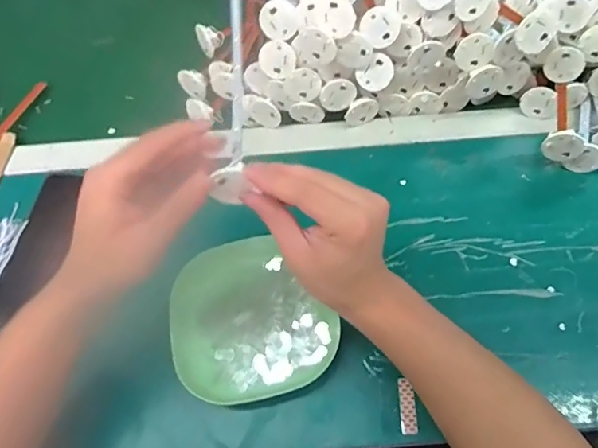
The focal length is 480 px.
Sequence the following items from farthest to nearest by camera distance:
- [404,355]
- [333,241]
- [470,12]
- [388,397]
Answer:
[470,12], [388,397], [404,355], [333,241]

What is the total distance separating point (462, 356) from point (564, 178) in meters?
0.250

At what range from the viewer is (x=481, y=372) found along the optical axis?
0.345 meters

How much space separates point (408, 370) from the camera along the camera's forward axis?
35.4 cm

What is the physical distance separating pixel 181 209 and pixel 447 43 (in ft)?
1.113

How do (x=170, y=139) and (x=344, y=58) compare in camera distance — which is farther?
(x=344, y=58)

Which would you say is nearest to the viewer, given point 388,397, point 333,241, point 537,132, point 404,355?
point 333,241

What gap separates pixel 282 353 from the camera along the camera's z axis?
42.2 centimetres

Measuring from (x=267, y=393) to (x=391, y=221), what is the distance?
202 millimetres

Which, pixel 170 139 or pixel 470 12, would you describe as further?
pixel 470 12

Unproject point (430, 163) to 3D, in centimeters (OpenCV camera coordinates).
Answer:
(14.2, -6.5, 50.4)

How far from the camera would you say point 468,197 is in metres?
0.481

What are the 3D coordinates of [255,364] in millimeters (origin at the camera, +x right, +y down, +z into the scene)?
(-36, 122, 418)

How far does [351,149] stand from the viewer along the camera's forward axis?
0.528m

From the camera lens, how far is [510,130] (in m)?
0.516

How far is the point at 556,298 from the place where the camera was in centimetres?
42.2

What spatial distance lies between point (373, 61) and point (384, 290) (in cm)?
25.5

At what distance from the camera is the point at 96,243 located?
324 mm

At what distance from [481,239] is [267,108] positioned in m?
0.265

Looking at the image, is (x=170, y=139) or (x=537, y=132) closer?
(x=170, y=139)

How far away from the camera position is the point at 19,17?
0.694m

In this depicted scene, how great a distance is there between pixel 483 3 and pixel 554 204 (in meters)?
0.212

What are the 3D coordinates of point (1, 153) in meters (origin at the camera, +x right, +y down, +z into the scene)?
(-0.325, -0.077, 0.563)
